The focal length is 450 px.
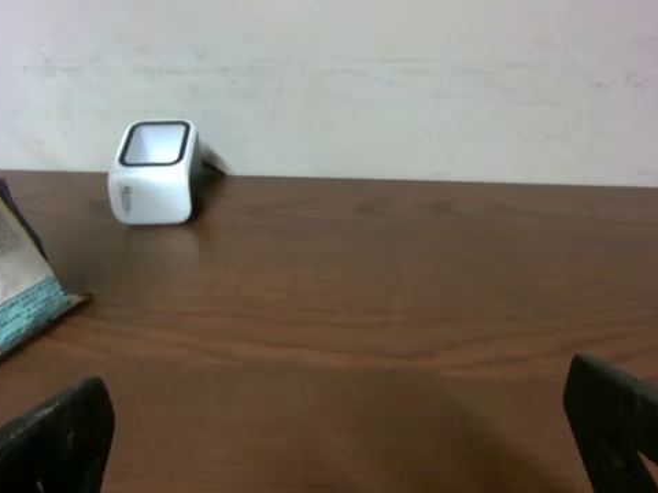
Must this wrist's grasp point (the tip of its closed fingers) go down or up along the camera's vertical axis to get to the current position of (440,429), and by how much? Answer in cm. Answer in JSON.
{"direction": "down", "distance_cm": 8.0}

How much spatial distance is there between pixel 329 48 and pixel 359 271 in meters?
0.280

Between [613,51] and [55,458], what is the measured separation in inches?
24.35

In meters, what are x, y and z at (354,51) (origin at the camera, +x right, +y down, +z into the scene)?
(0.030, -0.231, 0.523)

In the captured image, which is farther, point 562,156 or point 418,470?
point 562,156

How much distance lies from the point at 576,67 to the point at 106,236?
564mm

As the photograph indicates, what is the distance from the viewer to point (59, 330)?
353mm

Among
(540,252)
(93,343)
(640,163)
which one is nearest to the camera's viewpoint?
(93,343)

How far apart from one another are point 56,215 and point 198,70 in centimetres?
24.4

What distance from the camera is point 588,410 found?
83 millimetres

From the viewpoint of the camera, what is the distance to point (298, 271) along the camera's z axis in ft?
1.381

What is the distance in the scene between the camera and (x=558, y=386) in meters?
0.304

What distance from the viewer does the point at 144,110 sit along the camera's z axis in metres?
0.581

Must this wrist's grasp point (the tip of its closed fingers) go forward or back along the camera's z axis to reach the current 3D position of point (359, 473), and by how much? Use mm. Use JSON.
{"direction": "forward", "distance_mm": 158}

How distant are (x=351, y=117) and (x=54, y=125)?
407 mm

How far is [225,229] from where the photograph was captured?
491 mm

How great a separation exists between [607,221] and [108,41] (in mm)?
629

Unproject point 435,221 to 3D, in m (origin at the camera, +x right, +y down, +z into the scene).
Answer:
(0.120, -0.029, 0.504)

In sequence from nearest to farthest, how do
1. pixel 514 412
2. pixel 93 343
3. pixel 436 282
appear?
pixel 514 412 < pixel 93 343 < pixel 436 282

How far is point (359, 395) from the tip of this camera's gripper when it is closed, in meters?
0.216

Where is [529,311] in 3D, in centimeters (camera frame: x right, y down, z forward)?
(16.8, 5.4, 37.1)

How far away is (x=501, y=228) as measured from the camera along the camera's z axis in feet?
1.612

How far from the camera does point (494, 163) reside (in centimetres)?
57.8

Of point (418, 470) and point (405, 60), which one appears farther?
point (405, 60)

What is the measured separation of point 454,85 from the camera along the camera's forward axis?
533 millimetres

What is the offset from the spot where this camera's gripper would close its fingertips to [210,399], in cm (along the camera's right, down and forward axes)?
(-7.9, 6.8, 20.2)
